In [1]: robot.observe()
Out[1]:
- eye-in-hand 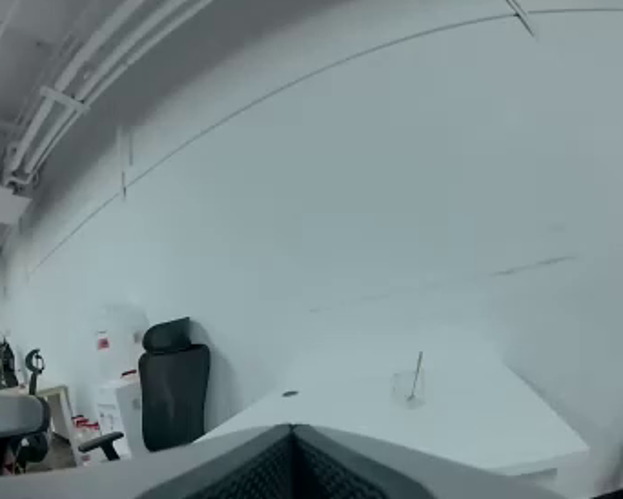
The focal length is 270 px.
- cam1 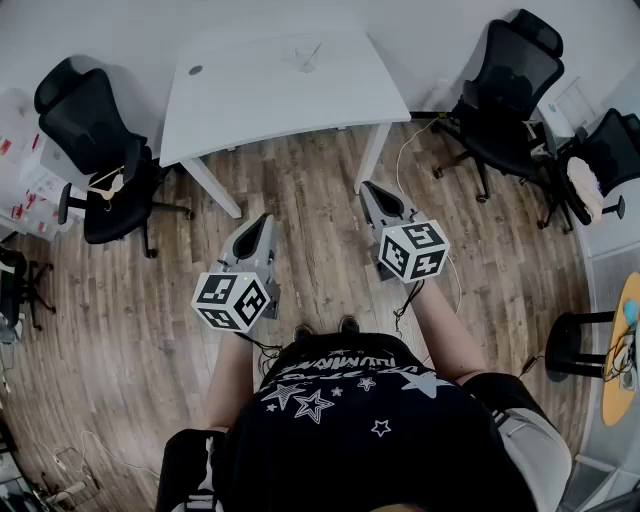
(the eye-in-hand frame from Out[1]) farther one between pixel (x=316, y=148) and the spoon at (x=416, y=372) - Pixel (x=316, y=148).
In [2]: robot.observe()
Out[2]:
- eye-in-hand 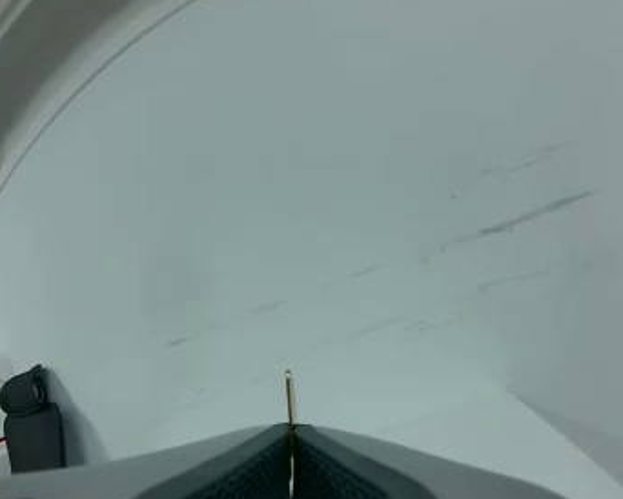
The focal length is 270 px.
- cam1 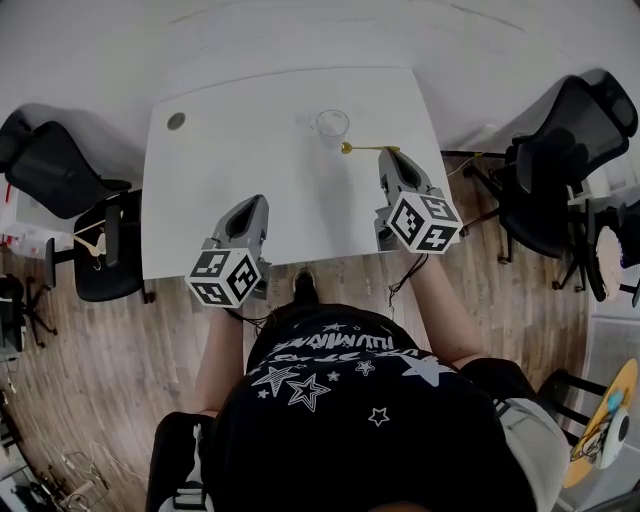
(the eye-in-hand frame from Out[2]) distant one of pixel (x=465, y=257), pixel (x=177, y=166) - Pixel (x=177, y=166).
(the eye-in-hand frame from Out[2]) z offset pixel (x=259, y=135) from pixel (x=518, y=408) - 267 millimetres.
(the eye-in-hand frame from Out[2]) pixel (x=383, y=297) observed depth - 516 millimetres.
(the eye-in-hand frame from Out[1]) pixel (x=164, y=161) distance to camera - 1624 millimetres.
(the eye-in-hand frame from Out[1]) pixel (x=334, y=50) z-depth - 1259 millimetres.
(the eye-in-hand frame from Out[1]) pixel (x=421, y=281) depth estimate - 979 millimetres.
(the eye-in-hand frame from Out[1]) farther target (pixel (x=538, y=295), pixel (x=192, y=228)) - Pixel (x=192, y=228).
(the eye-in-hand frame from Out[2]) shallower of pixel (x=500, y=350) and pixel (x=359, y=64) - Pixel (x=500, y=350).
